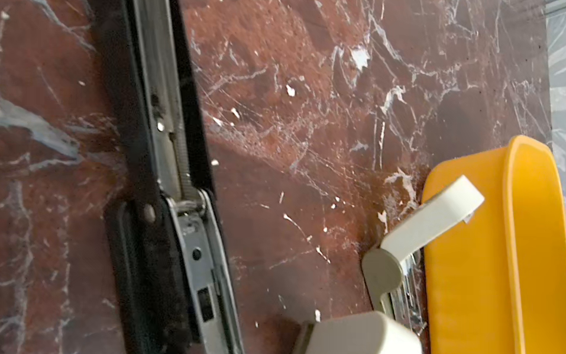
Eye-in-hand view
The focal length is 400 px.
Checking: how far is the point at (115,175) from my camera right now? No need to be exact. 14 centimetres
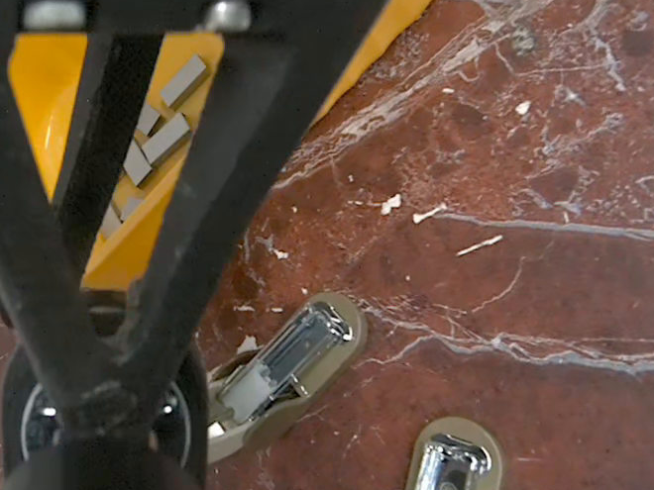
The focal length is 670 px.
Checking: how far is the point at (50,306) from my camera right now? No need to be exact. 9 centimetres
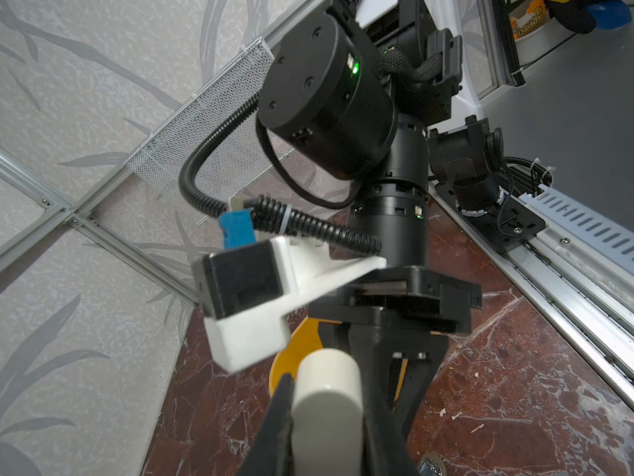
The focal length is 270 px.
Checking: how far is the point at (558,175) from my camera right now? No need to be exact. 38 centimetres
